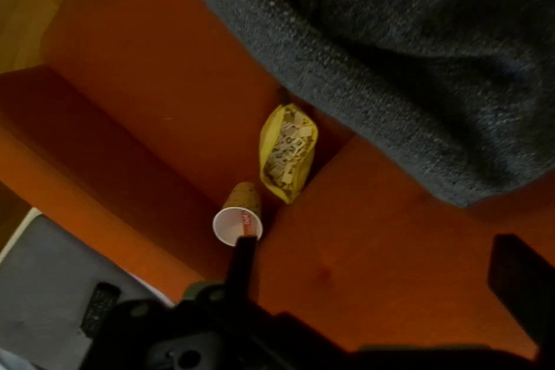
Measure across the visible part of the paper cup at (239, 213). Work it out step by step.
Actual span ≈ 8.1 cm
Opposite edges: (215, 216), (260, 212)
Span in pixels = √((260 − 215)² + (216 − 212)²) = 45 px
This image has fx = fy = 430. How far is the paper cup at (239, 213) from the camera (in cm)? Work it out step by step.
Distance = focal length × actual span / span in pixels = 430 × 8.1 / 45 = 77.4 cm
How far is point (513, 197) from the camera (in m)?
0.480
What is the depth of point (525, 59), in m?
0.302
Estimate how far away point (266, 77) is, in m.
0.759
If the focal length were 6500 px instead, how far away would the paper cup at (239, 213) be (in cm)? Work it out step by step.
Distance = focal length × actual span / span in pixels = 6500 × 8.1 / 45 = 1170.0 cm
